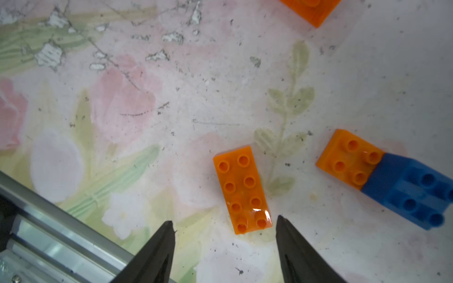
In the image, the sideways direction toward the blue square brick at (x=409, y=188) for the gripper is right.
Which way the long orange lego brick at (x=235, y=165) moves to reach the blue square brick at (x=409, y=188), left or right in the image: right.
